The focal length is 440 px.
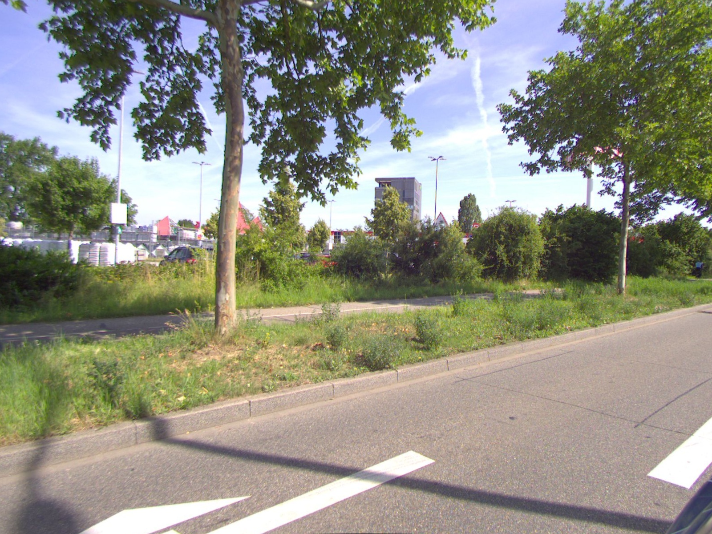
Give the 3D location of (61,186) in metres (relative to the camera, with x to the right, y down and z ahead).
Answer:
(-18.89, -4.97, 28.80)

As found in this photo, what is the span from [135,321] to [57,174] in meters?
24.2

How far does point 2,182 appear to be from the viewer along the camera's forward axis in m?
81.2

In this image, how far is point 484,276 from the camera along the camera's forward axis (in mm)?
23026

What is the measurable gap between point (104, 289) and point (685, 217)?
171 ft

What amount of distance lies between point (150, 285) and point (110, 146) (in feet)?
17.0

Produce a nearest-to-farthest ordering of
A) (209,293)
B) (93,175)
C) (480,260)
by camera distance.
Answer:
(209,293) < (480,260) < (93,175)

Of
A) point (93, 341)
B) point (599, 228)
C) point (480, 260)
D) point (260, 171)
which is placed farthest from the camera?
point (599, 228)

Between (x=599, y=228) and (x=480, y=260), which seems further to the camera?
(x=599, y=228)

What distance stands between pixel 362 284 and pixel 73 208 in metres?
22.9

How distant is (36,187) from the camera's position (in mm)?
27949

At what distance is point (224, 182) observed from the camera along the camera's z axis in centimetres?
594

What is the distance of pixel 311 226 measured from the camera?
52727 mm

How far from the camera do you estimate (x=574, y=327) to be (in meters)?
8.90

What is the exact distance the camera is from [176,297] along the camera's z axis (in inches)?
478

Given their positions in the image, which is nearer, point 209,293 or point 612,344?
point 612,344

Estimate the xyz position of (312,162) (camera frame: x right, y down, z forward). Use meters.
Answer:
(-0.84, -1.97, 8.61)

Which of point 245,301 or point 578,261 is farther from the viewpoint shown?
point 578,261

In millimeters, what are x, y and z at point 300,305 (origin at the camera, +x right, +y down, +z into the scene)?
(-1713, 1160, 13771)

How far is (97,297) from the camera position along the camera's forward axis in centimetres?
1126

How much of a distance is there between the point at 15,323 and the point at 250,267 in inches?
262

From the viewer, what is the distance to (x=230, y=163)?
5.90m

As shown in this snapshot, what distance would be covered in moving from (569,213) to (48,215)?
34.7 metres
